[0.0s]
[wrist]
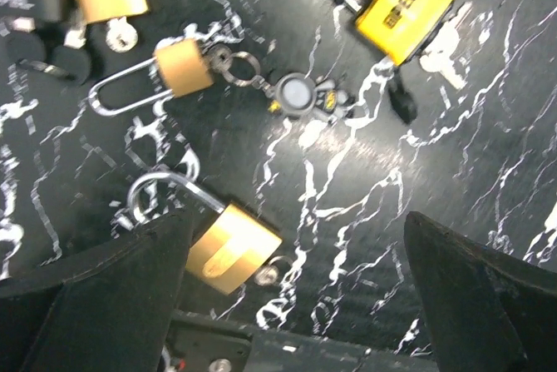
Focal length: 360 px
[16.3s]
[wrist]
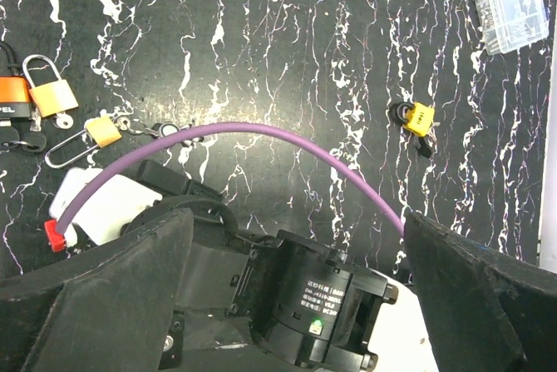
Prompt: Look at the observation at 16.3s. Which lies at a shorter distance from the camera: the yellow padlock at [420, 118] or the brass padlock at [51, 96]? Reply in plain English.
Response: That's the brass padlock.

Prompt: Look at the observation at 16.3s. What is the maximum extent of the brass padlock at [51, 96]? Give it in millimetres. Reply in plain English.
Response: Best guess, 83 mm.

